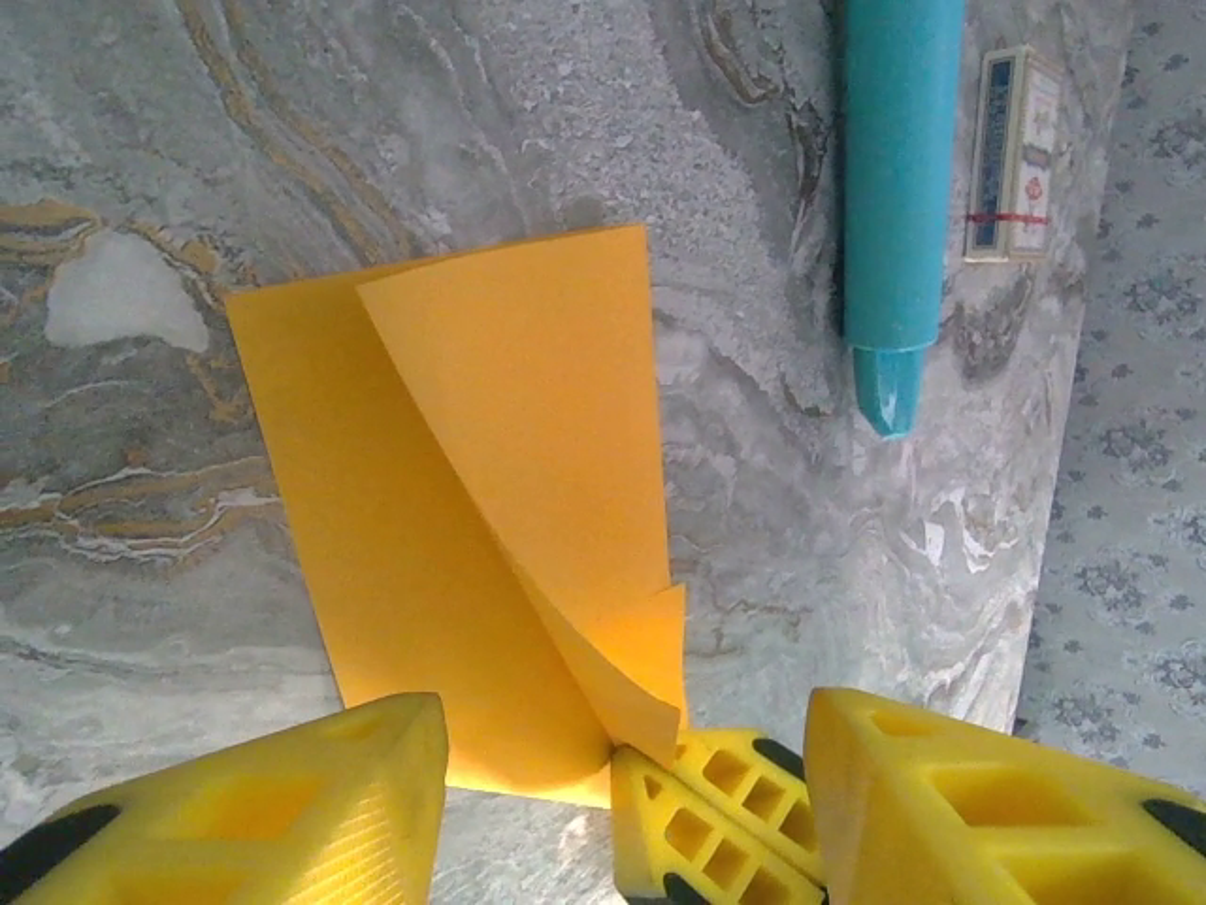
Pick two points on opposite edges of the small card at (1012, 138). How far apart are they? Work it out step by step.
Real span ≈ 9.0 cm
Edge pixels: (1006, 259), (1017, 48)
Apparent span = sqrt((1017 - 1006)^2 + (259 - 48)^2) = 211 px
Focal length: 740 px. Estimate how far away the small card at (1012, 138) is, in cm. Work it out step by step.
Distance from the camera = focal length * real span / apparent span = 740 * 9.0 / 211 = 31.6 cm
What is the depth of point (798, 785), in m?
0.197
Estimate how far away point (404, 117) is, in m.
0.139
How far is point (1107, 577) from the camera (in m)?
0.597
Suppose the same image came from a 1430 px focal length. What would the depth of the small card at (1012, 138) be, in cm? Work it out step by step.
Distance from the camera = focal length * real span / apparent span = 1430 * 9.0 / 211 = 61.0 cm
